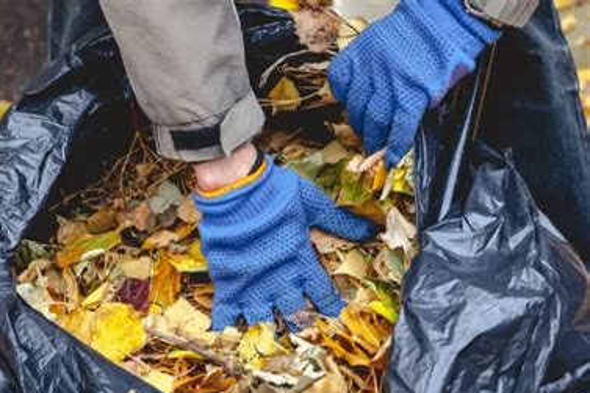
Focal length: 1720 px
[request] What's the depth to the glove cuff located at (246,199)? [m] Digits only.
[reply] 1.67
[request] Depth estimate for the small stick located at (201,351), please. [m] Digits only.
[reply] 1.67
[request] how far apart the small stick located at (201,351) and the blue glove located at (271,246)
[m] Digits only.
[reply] 0.12
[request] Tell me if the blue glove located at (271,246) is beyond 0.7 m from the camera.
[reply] yes
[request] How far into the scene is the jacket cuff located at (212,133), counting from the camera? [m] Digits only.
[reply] 1.64
